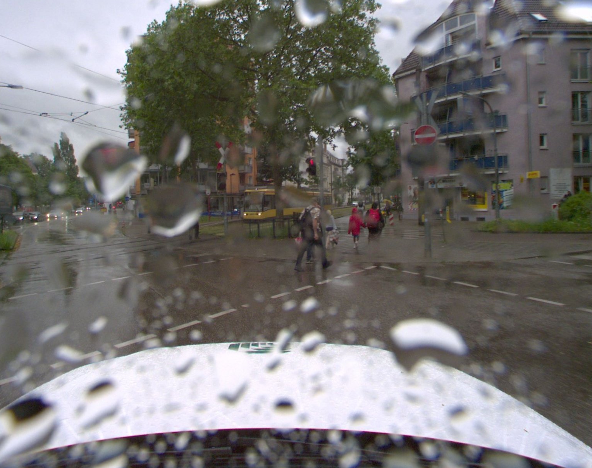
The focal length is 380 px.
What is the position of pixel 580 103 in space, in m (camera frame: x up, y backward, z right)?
(8.52, -26.27, 18.38)

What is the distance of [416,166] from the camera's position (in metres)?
10.9

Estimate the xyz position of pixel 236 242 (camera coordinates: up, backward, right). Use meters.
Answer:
(-0.33, -16.79, -2.81)

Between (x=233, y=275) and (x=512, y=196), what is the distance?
956 inches

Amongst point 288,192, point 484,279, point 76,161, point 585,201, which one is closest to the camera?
point 484,279

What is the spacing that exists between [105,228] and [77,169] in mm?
5569

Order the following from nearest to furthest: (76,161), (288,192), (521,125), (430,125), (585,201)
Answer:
(430,125), (585,201), (521,125), (76,161), (288,192)

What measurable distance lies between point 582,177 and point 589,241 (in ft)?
52.1

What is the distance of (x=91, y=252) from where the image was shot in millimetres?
31395

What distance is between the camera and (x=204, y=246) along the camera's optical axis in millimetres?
15023

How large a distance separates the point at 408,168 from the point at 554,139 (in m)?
20.6

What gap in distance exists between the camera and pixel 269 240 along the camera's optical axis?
57.0ft

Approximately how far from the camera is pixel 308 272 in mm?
8703

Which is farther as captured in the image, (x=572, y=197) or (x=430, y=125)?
(x=572, y=197)

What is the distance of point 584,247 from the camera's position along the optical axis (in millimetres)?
12032

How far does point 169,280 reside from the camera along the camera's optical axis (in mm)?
8009

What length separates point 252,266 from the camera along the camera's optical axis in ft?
32.2

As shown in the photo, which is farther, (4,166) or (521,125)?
(4,166)

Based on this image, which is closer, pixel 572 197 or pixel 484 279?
pixel 484 279

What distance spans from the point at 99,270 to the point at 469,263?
30.7 m

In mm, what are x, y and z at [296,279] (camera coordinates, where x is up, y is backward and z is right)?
(-1202, -10509, -84)

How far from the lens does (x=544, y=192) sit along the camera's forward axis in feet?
85.7

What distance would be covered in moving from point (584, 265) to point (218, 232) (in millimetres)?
17599
